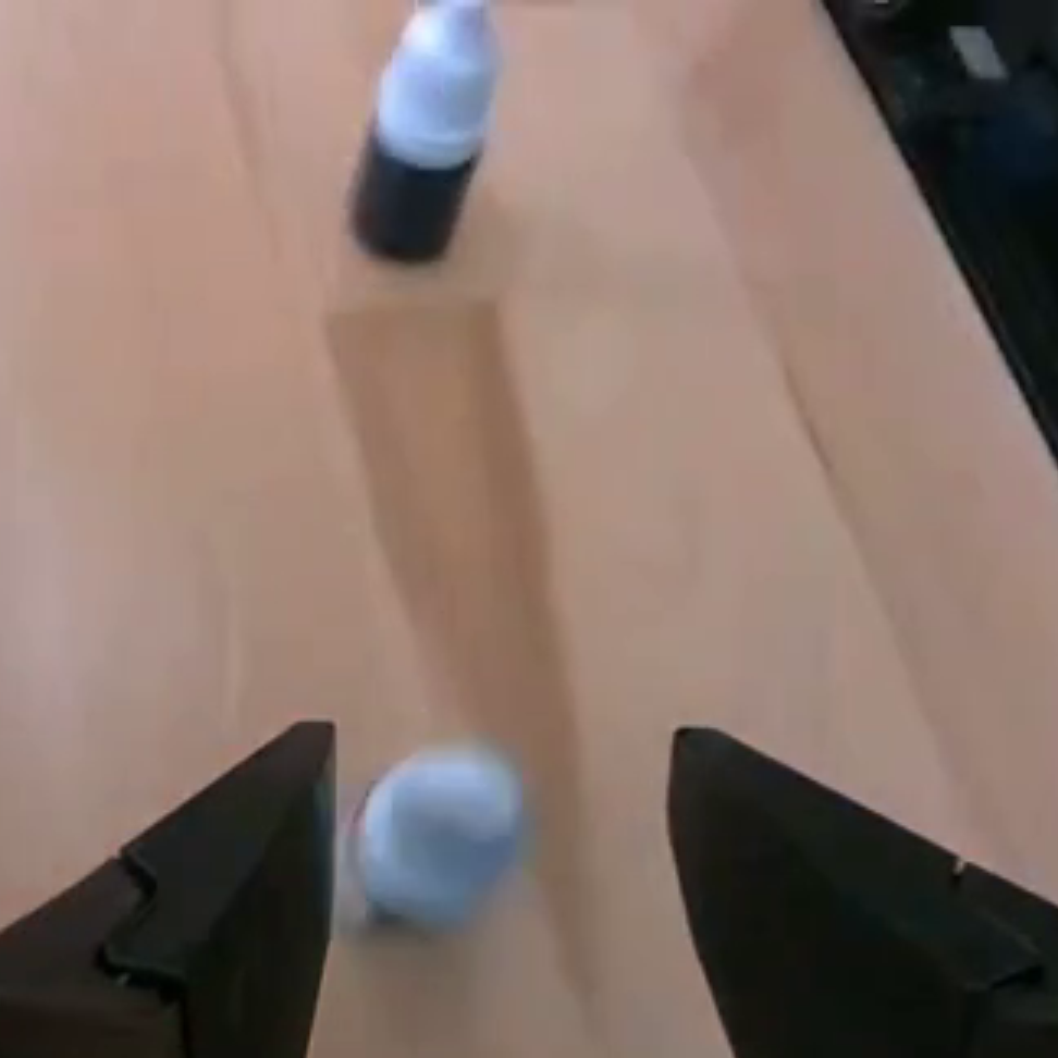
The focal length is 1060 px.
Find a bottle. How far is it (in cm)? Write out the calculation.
Position in the image: (435, 93)
Edge pixels: (375, 115), (483, 142)
Span in pixels = sqrt((483 - 375)^2 + (142 - 115)^2) = 111 px
Actual span: about 1.7 cm
Depth = focal length * actual span / span in pixels = 1060 * 1.7 / 111 = 16.2 cm
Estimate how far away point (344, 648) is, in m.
0.158
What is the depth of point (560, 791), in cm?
15.7
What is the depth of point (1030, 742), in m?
0.178
